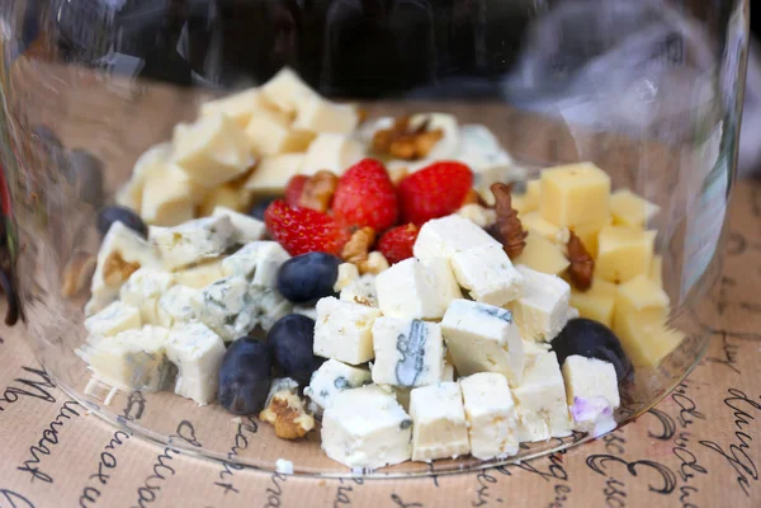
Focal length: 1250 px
Depth estimate for the soft white cheese block at (130, 358), please.
(A) 8.6in
(B) 14.2in
Answer:
(B) 14.2in
Which lies at a shorter distance from the camera: the white cheese cube at (118, 264) or the blue cheese chunk at (367, 429)?
(A) the blue cheese chunk
(B) the white cheese cube
Answer:
(A) the blue cheese chunk
How wide is the blue cheese chunk at (367, 429), so I know how far to open the claw?
(A) 0.2in
(B) 0.9in
(C) 0.5in
(D) 0.3in
Answer:
(B) 0.9in
What length does the white cheese cube at (118, 264) have?
(A) 0.6in
(B) 0.3in
(C) 1.2in
Answer:
(C) 1.2in
How far does the white cheese cube at (118, 264) sit from the soft white cheese block at (130, 358)?
(A) 1.6in
(B) 3.3in
Answer:
(A) 1.6in
